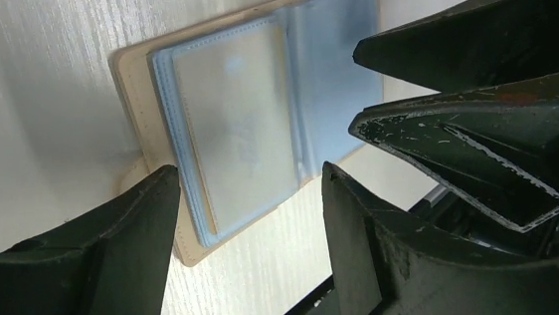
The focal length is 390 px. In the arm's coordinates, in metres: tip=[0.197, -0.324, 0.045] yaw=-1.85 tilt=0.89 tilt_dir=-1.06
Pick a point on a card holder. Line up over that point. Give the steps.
Card holder: at (263, 96)
Spot straight below the gripper: (208, 155)
Offset right in the image ≈ 0.032 m
Offset up in the image ≈ 0.022 m
Image right, in the arm's axes = (cos(yaw), sin(yaw)) = (cos(-1.85), sin(-1.85)) = (-0.276, -0.961)
Image up, in the arm's axes = (-sin(yaw), cos(yaw)) = (0.961, -0.276)
Move = offset right × image right + offset up × image up = 0.032 × (-0.276, -0.961) + 0.022 × (0.961, -0.276) = (0.012, -0.037) m
New position = tip + move = (0.197, -0.324) + (0.012, -0.037) = (0.209, -0.361) m
Distance to move = √(0.012² + (-0.037)²) = 0.039 m
Lined up before moving (within 0.02 m)? 0.039 ≥ 0.02, so no
